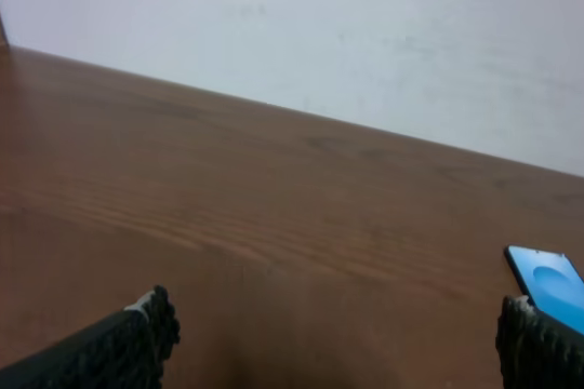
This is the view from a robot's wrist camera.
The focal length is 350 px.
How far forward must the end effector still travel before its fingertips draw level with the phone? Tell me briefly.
8 inches.

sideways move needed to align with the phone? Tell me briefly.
Approximately 8 inches to the right.

